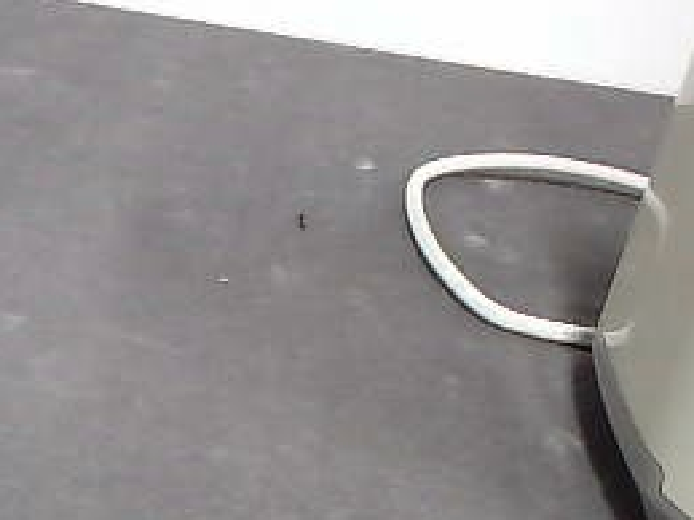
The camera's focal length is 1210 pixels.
How far does pixel (223, 213) lie from the point of view of this shot?
A: 7.4 centimeters
B: 27.0 centimeters
C: 14.1 centimeters
D: 51.7 centimeters
D: 51.7 centimeters
how far between pixel (293, 296) and pixel (387, 296)
A: 3.8 centimeters
B: 0.8 centimeters
C: 1.8 centimeters
D: 8.1 centimeters
A: 3.8 centimeters
What's the depth to pixel (79, 312)?
A: 24.0 centimeters
B: 42.0 centimeters
B: 42.0 centimeters
depth of pixel (572, 384)
A: 72.5 centimeters
B: 43.9 centimeters
C: 26.5 centimeters
B: 43.9 centimeters
Find which of pixel (314, 151) and pixel (387, 296) lies farther from the camera.
A: pixel (387, 296)
B: pixel (314, 151)
B: pixel (314, 151)
Distance of pixel (293, 296) from the lens?
A: 46.0 centimeters
B: 72.4 centimeters
C: 29.3 centimeters
A: 46.0 centimeters
For this image, is pixel (124, 272) less than 70 centimeters away from the camera?
A: No
B: Yes
B: Yes
Judging from the image, how far is pixel (572, 384) from pixel (79, 312)?
A: 105.4 centimeters
B: 17.6 centimeters
C: 32.0 centimeters
D: 58.0 centimeters
B: 17.6 centimeters
